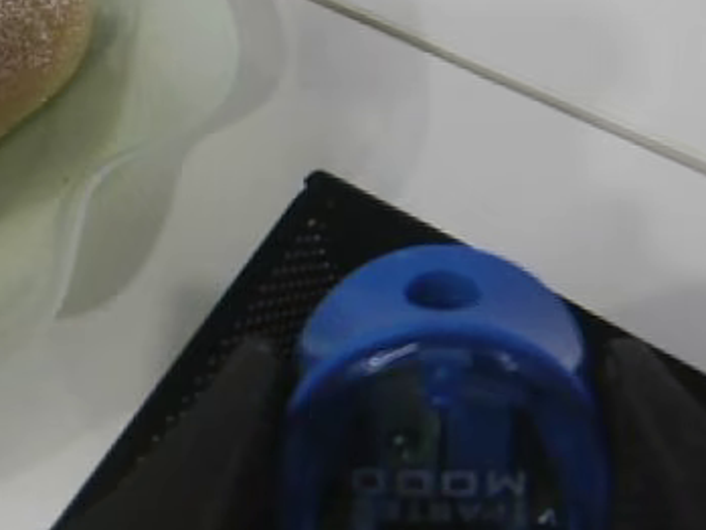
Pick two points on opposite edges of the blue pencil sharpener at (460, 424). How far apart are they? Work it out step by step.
True span ≈ 3.0 cm
Edges: (286, 424), (597, 424)
Span in pixels = 597 - 286 = 311 px
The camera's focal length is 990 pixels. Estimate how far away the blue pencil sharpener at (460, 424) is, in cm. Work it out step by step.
Depth = focal length × true span / span in pixels = 990 × 3.0 / 311 = 9.5 cm
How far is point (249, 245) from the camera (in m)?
0.27
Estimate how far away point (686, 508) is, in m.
0.08
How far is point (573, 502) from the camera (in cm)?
9.6
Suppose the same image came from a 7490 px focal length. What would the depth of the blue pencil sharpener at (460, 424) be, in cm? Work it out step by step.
Depth = focal length × true span / span in pixels = 7490 × 3.0 / 311 = 72.3 cm
